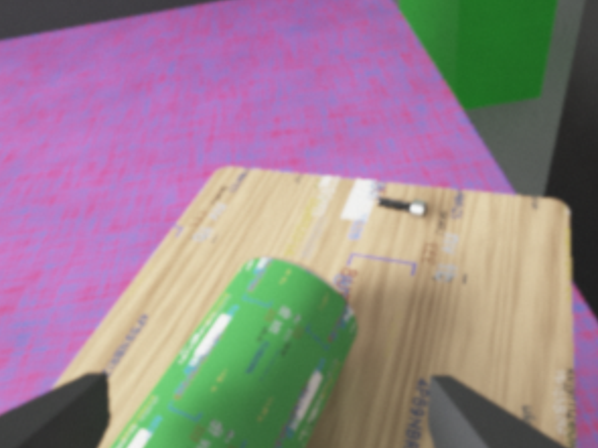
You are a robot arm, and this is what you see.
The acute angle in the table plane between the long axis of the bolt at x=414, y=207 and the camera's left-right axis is 27 degrees.
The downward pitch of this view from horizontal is 42 degrees.
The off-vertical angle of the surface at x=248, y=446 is 44 degrees.
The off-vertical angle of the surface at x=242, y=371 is 71 degrees.
